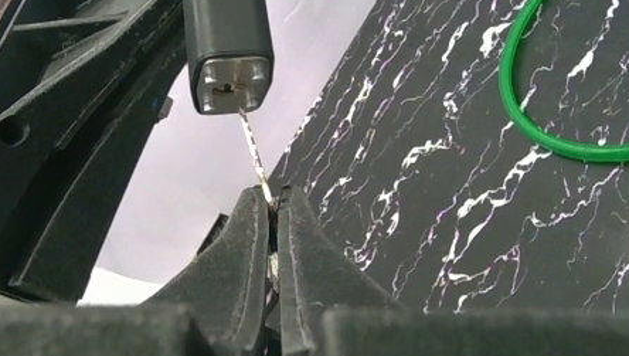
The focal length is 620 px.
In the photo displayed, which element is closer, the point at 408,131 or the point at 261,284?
the point at 261,284

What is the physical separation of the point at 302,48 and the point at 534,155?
43.3 cm

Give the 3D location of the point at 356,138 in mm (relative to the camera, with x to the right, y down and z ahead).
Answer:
(50, -50, 755)

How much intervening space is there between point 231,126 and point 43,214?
0.69 m

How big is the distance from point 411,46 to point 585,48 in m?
0.24

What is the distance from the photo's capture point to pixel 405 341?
0.03 metres

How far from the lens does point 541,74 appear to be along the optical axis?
57.2 cm

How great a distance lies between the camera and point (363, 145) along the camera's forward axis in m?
0.74

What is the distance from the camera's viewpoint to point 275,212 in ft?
0.41

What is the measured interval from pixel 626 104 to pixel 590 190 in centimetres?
7.6

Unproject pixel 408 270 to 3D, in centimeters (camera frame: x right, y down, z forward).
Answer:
(8.8, 8.6, 59.6)

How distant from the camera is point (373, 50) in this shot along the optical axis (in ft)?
2.67

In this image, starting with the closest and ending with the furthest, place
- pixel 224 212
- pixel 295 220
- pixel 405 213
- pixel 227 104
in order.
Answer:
pixel 295 220 → pixel 227 104 → pixel 405 213 → pixel 224 212

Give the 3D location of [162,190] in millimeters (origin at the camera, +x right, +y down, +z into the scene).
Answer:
(-217, 17, 869)

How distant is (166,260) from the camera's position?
2.975 feet

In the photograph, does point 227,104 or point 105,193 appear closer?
point 227,104

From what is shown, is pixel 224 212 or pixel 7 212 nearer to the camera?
pixel 7 212

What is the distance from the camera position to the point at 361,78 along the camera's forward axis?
2.636 ft

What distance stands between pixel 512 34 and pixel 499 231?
0.677 ft

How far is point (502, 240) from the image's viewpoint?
0.53 metres

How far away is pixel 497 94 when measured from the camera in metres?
0.60

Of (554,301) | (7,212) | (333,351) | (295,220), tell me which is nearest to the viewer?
(333,351)

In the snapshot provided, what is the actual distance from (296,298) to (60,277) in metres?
0.14
